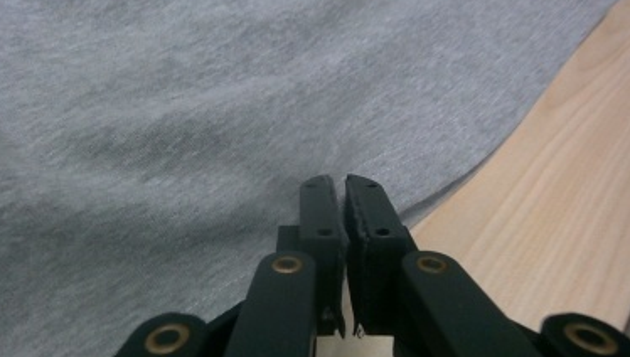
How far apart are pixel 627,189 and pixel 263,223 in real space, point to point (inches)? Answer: Around 6.9in.
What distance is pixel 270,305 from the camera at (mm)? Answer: Around 60mm.
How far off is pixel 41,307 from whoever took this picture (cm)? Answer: Around 8.0cm.
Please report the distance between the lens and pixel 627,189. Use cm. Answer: Around 17.3cm.
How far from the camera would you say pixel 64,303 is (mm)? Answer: Around 82mm.
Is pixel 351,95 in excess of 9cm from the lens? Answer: Yes.
